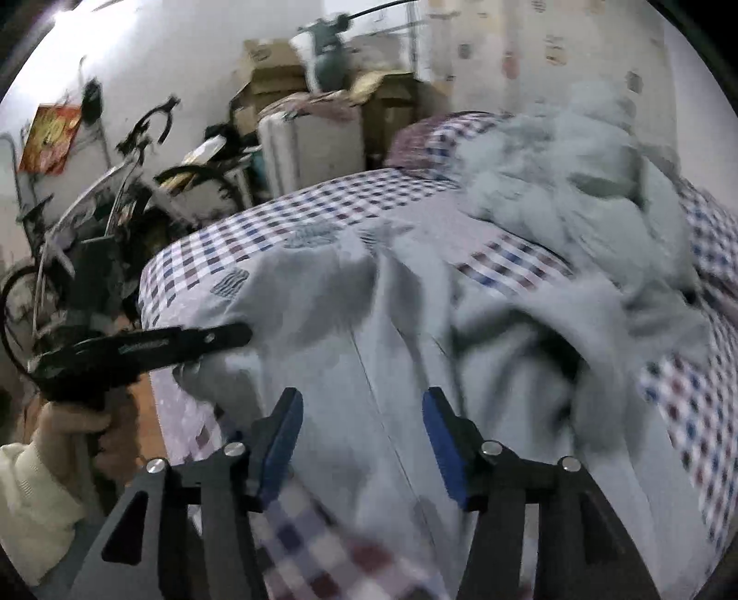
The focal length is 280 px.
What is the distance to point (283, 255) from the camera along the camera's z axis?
21.2 centimetres

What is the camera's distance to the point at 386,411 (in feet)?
0.55

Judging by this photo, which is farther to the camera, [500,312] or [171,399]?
[171,399]

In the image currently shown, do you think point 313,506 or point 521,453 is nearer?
point 521,453

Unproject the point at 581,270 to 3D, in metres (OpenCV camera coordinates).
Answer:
(0.361, -0.082, 0.364)

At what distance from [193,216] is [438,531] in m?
1.46

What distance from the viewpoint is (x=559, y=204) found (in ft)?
1.27

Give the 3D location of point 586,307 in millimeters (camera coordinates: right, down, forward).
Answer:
(141, -8, 139)

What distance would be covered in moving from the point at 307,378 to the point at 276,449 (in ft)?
0.35

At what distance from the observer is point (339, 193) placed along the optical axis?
69.5 centimetres

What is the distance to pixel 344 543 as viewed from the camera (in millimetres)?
157

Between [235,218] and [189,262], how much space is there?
19.9 cm

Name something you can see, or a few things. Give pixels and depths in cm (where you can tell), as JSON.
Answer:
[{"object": "white case", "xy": [314, 143], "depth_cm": 101.7}, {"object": "bicycle", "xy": [116, 194]}]

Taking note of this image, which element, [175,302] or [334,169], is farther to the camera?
[334,169]

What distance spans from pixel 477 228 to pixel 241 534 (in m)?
0.58

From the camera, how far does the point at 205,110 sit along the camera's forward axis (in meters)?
1.15

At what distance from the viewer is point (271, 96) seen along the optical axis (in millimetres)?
1062

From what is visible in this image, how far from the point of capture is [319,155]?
1.07 m
